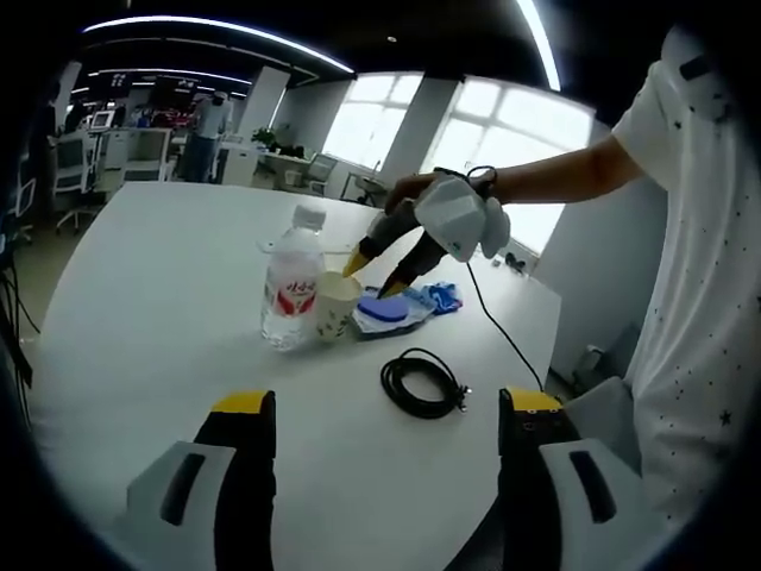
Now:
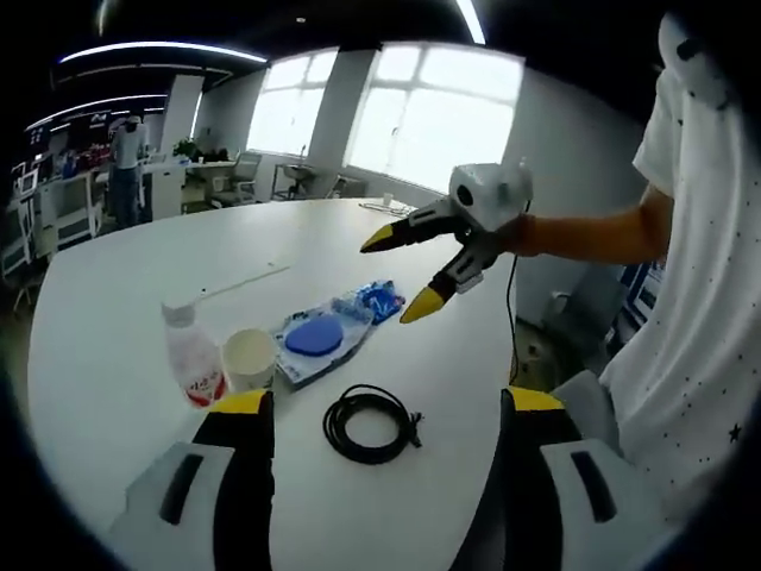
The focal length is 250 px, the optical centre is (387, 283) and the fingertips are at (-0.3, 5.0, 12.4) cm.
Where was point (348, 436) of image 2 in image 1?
[404, 386]
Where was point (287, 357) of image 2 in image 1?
[358, 314]
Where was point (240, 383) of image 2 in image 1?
[322, 308]
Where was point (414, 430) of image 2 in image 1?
[461, 398]
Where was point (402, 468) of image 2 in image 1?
[446, 426]
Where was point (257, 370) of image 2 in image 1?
[344, 298]
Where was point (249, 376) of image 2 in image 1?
[335, 301]
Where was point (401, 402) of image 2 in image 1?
[452, 374]
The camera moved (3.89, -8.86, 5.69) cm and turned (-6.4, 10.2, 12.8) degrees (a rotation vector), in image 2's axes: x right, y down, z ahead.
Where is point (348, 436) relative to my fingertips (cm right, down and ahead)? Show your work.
In image 1: (404, 386)
Lens distortion: too large to triangulate
Depth by eye ≈ 26.4 cm
Right of the camera ≈ -4.7 cm
Down from the camera ≈ 18.9 cm
From the fingertips = (right, down, depth) - fingertips = (-4.7, 18.9, 26.4) - (-0.3, 5.0, 12.4) = (-4.4, 13.9, 14.0) cm
Between the fingers? no
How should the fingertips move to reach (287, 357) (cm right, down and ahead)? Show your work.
In image 1: (358, 314)
Lens distortion: too large to triangulate
Depth by eye ≈ 33.9 cm
Right of the camera ≈ -14.9 cm
Down from the camera ≈ 11.0 cm
From the fingertips = (right, down, depth) - fingertips = (-14.9, 11.0, 33.9) - (-0.3, 5.0, 12.4) = (-14.6, 6.0, 21.5) cm
Between the fingers? no
